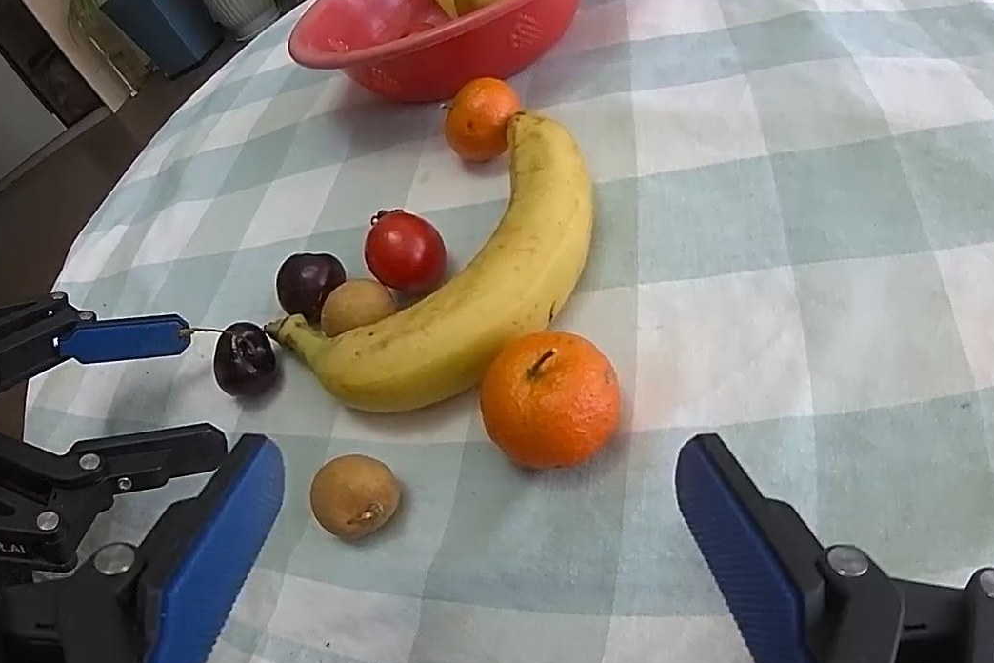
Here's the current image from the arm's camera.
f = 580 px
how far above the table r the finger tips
4.2 cm
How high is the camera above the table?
15.6 cm
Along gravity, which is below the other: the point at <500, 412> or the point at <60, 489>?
the point at <500, 412>
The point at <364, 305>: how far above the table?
1.9 cm
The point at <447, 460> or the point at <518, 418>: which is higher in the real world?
the point at <518, 418>
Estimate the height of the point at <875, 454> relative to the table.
0.0 cm
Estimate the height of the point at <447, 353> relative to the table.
2.2 cm
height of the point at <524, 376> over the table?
2.8 cm
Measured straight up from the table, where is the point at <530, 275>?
2.2 cm
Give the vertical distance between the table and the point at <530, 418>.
2.6 cm
